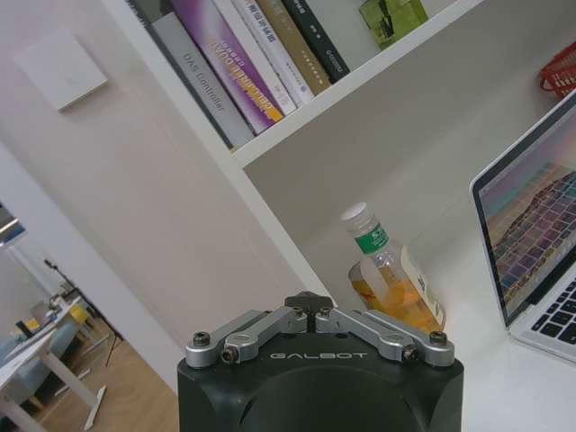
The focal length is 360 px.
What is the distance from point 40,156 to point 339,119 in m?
0.476

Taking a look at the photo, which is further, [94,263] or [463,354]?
[94,263]

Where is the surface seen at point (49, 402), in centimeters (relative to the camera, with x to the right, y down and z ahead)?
(-254.9, 194.3, 370.1)

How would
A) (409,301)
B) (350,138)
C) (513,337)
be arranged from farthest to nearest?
(350,138) > (409,301) > (513,337)

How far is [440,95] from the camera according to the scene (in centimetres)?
70.5

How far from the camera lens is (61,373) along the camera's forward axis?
109.15 inches

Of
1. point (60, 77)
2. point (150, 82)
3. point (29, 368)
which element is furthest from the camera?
point (29, 368)

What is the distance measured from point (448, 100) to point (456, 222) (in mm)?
252

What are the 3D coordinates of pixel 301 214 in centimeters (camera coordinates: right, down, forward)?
(2.1, -0.9, 62.4)

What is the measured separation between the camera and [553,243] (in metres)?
0.389

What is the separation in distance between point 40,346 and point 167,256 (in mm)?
2975

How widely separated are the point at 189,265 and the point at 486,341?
0.430m

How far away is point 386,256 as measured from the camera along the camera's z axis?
1.429ft

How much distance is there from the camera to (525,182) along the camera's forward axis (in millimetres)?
334

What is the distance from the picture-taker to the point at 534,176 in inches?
13.33

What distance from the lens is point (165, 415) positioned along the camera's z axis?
219.7cm

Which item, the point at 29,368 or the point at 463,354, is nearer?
the point at 463,354

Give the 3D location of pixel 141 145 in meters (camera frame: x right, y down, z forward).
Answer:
(-0.227, -0.114, 0.537)

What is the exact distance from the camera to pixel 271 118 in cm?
42.1

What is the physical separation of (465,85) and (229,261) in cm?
59.5

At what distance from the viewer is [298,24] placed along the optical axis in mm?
413

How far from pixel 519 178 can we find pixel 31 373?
507.8cm

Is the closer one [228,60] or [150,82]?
[150,82]
